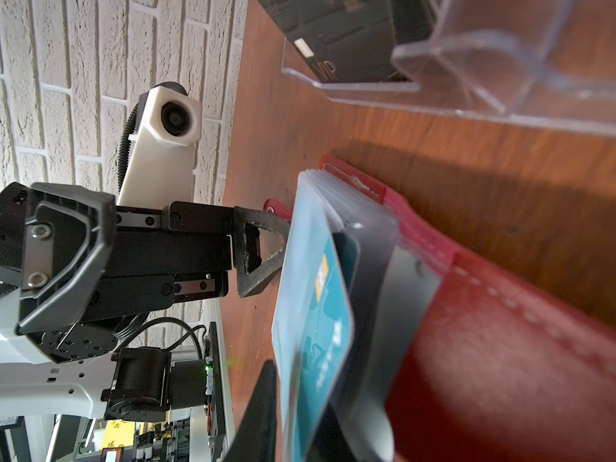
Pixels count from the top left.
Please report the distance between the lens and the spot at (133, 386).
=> 334 millimeters
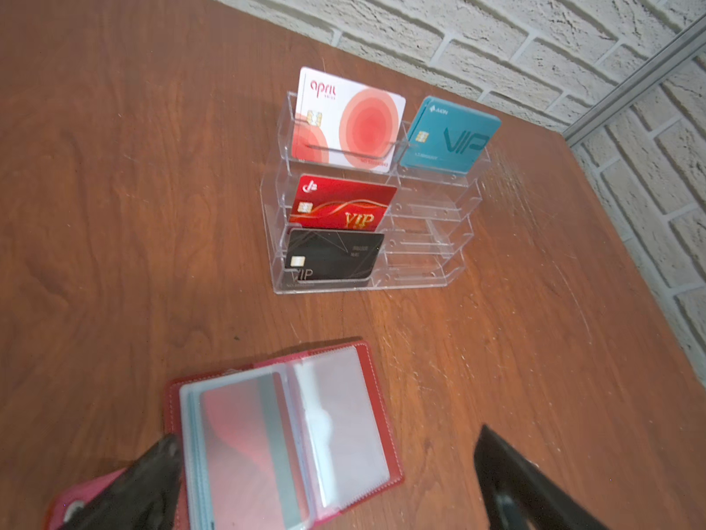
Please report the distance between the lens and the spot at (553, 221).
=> 542 millimeters
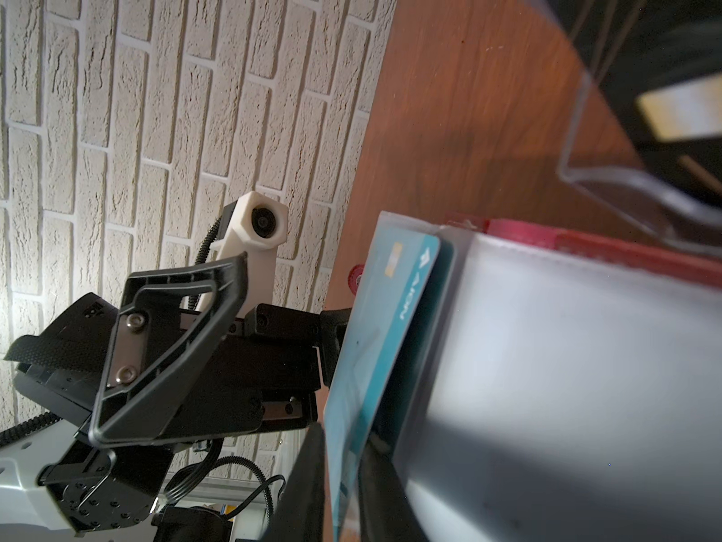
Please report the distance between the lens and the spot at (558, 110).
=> 105 millimeters
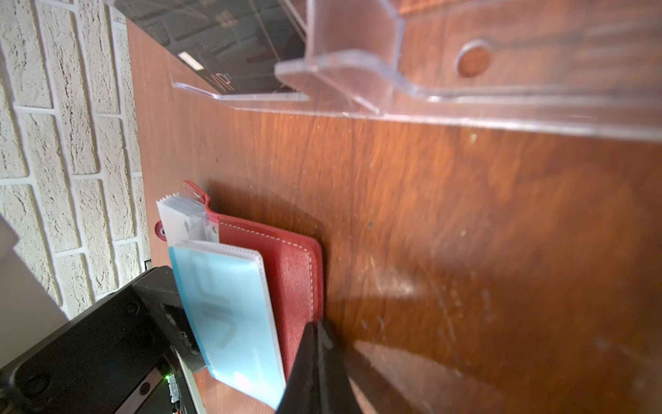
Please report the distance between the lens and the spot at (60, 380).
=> 104 millimeters
